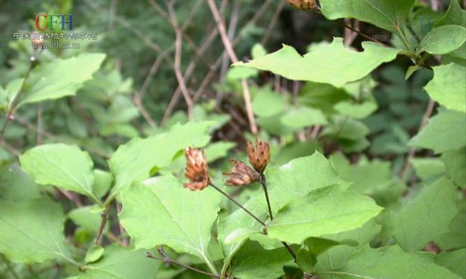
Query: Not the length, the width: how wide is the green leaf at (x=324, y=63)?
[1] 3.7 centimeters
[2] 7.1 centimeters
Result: 1
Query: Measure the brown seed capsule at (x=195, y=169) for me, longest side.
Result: 1.6 centimeters.
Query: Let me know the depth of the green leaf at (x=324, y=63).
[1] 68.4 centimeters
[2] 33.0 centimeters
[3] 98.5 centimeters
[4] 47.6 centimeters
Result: 2
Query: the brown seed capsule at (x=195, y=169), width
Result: 0.9 centimeters.
